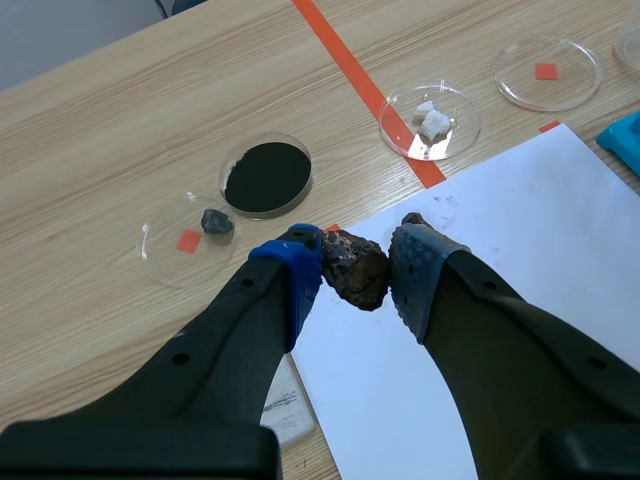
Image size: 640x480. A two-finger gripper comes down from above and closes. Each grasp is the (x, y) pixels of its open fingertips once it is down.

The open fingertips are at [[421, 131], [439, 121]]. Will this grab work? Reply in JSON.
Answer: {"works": false, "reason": "too_narrow"}

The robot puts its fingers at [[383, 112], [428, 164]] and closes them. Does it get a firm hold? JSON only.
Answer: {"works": false, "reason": "misses"}

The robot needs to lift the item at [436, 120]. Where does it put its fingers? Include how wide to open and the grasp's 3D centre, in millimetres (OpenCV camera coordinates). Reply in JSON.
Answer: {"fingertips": [[408, 138], [452, 113]], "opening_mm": 49, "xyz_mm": [99, -112, 364]}

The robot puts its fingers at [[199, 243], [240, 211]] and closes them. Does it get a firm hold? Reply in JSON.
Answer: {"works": true}

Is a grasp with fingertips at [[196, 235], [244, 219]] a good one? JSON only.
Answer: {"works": true}

